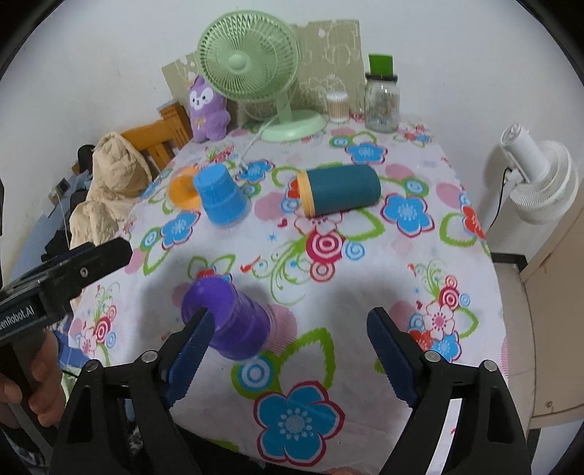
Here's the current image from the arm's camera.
What's the depth to the point at (x=361, y=219) in inches? A rough figure will do. 12
Camera-wise, the point at (x=212, y=234) or the point at (x=309, y=384), which is closer? point at (x=309, y=384)
Estimate how far from the lens the point at (x=286, y=214) is. Answer in inches. A rough figure will do. 13
